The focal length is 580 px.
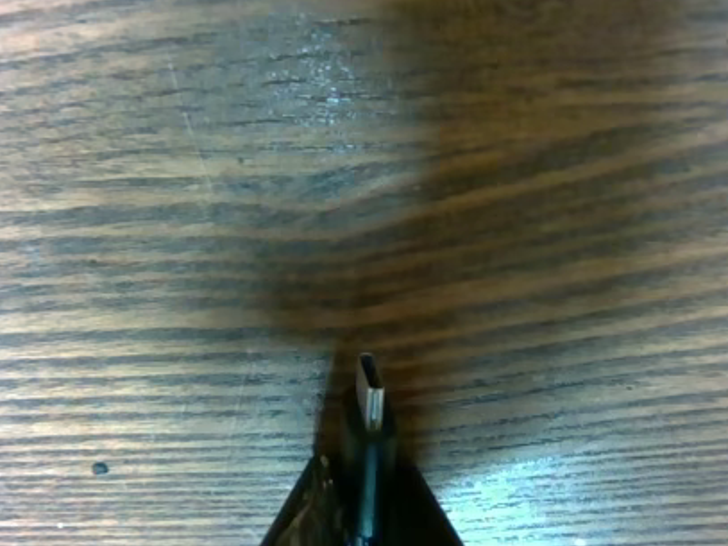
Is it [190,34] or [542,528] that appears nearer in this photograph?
[190,34]

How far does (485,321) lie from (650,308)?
0.073 ft

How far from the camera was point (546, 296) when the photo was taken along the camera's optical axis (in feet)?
0.260

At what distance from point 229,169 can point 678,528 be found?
9.1 centimetres

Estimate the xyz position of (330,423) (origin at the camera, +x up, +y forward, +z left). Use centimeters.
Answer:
(-2.4, 9.3, 0.5)

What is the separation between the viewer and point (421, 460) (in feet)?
0.310

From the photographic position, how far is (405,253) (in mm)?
79

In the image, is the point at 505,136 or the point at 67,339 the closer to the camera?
the point at 505,136

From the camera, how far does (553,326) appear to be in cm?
8.1

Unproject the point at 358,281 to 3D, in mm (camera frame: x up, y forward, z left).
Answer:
(-1, 82, 1)

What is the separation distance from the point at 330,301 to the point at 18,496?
7.7 centimetres

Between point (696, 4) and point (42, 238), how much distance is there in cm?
9.0

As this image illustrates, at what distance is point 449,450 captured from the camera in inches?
3.65

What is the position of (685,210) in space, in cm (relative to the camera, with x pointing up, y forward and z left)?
(0.8, 7.2, -4.0)

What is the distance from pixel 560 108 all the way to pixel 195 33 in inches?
1.75

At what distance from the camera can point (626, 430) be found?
0.285 feet

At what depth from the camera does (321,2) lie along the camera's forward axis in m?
0.067

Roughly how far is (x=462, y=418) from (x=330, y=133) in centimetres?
4.7

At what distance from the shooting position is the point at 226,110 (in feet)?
0.241

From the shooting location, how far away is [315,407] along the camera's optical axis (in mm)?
92

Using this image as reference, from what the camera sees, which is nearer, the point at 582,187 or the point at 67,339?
the point at 582,187
